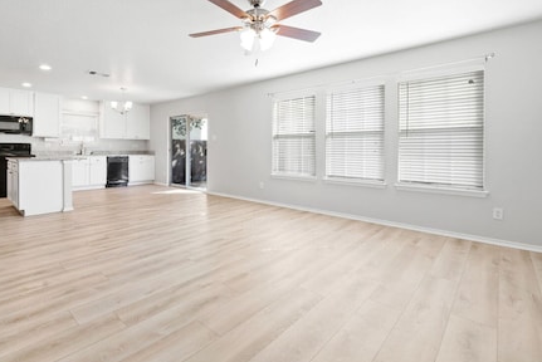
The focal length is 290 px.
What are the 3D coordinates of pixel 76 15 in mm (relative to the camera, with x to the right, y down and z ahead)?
(-1990, -1687, 2498)

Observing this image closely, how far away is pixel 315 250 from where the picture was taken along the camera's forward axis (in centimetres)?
325

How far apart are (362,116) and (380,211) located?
142 centimetres

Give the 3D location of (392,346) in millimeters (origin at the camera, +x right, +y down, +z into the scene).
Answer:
(635, 878, 1821)

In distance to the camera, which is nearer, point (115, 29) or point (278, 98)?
point (115, 29)

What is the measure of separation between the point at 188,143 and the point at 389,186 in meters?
5.23

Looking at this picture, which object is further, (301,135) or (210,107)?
(210,107)

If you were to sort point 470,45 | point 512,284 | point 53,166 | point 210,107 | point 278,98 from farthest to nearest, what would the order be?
point 210,107, point 278,98, point 53,166, point 470,45, point 512,284

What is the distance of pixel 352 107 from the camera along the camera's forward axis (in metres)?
4.58

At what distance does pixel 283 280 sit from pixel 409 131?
2.81 m

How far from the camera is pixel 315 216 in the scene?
15.7ft

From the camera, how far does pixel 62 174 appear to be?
14.5 feet

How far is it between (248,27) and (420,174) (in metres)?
3.03

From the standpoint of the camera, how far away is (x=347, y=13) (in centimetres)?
279

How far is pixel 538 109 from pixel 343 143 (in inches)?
84.0

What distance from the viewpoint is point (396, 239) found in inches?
148

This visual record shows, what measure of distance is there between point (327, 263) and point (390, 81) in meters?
2.74

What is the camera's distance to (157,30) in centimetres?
293

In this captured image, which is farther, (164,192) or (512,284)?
(164,192)

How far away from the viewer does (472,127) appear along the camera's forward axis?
373cm

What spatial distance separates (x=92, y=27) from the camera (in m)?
2.77

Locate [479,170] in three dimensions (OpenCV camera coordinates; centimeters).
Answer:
(238, -18, 378)

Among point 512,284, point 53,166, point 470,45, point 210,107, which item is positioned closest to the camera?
point 512,284
